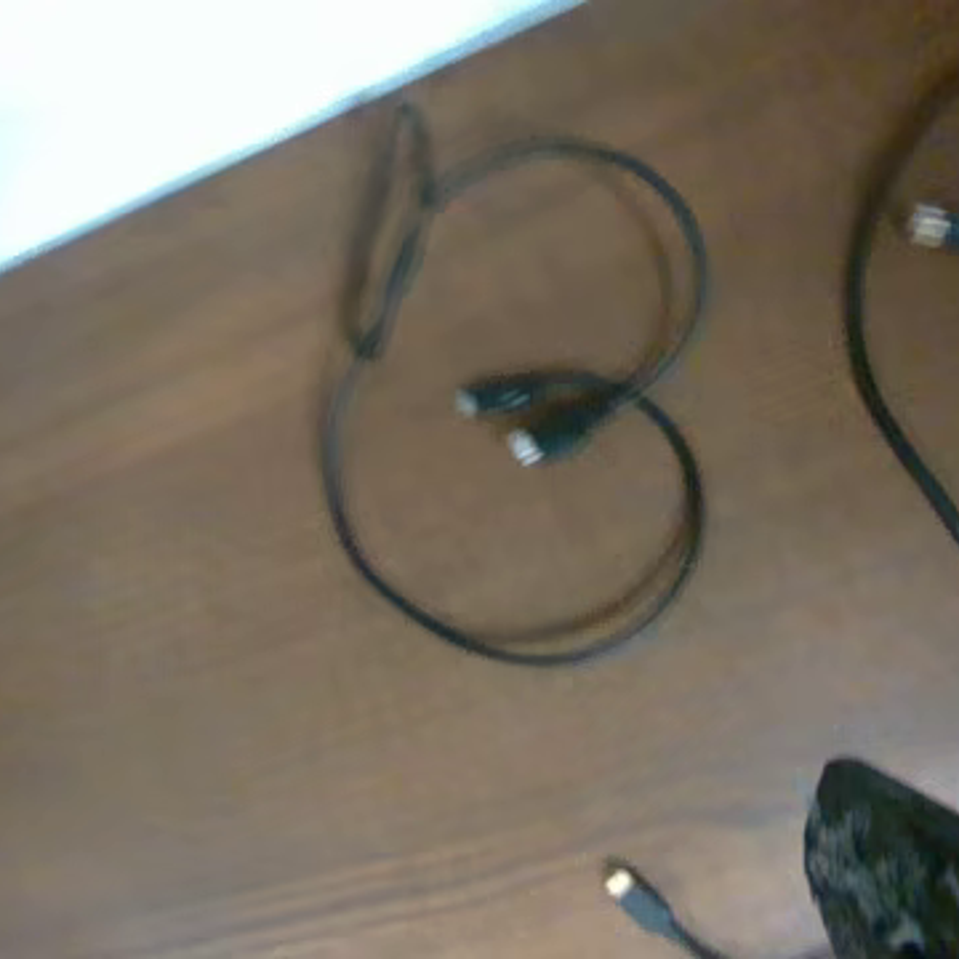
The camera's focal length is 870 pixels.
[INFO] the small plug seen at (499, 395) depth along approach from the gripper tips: 34.6 cm
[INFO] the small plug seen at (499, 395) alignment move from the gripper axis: 5.1 cm to the right / 7.3 cm down
